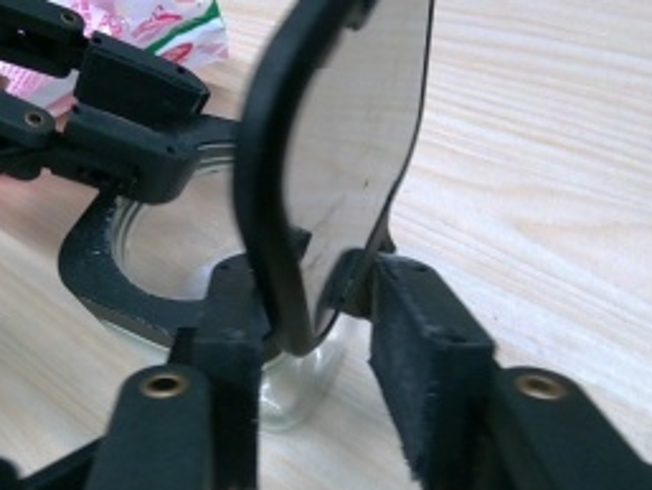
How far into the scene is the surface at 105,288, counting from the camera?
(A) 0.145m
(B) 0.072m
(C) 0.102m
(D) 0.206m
(A) 0.145m
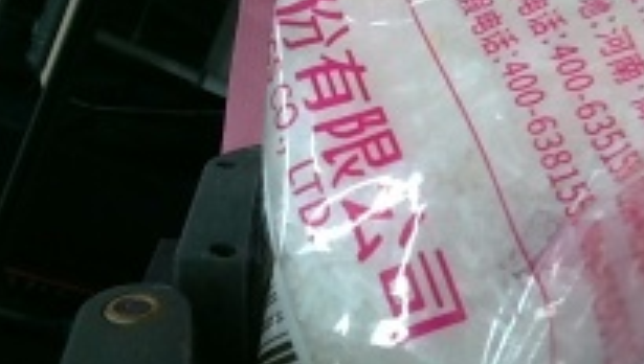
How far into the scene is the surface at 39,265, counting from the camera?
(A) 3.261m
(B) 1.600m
(B) 1.600m
